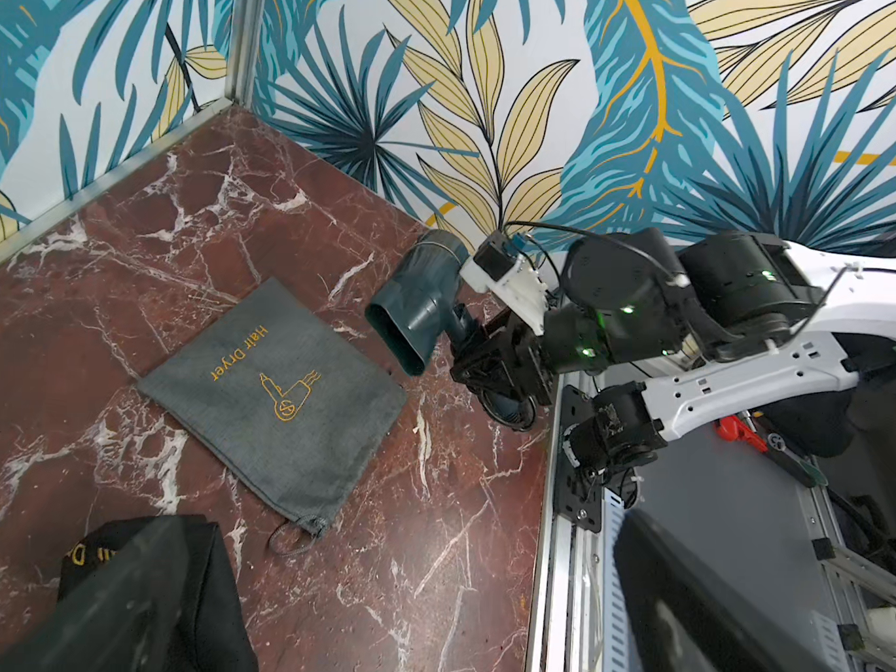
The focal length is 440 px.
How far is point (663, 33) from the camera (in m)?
0.576
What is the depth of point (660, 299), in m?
0.319
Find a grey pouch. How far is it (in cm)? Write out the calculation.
Position in the image: (277, 394)
Endpoints: (202, 332), (364, 469)
Span in pixels = sqrt((364 - 202)^2 + (469 - 332)^2) = 212 px
True span ≈ 24.7 cm
Depth = focal length * true span / span in pixels = 440 * 24.7 / 212 = 51.3 cm
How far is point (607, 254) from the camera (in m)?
0.333
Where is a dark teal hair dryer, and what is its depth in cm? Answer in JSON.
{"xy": [412, 310], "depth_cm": 38.3}
